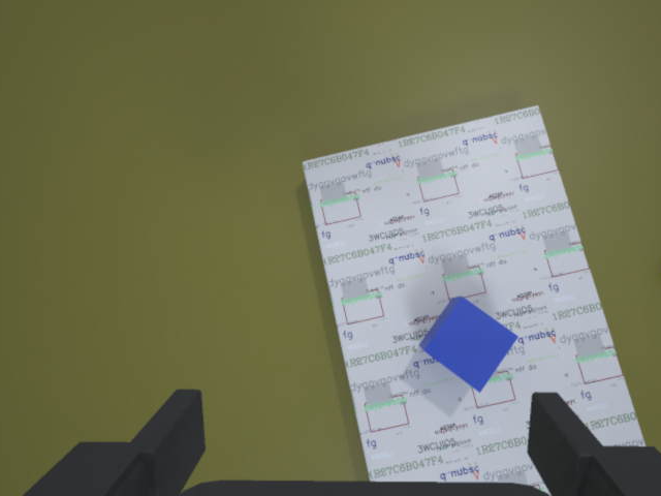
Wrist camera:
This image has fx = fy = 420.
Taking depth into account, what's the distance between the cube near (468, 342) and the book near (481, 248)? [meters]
0.066 m
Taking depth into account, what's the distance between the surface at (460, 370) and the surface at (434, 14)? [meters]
0.253 m
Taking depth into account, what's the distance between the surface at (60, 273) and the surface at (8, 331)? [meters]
0.052 m
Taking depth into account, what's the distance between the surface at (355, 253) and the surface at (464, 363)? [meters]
0.091 m
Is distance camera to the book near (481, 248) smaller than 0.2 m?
No
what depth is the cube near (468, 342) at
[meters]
0.207 m
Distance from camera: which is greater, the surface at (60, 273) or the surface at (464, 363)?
The surface at (60, 273)
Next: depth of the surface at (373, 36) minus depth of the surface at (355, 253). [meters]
0.049 m
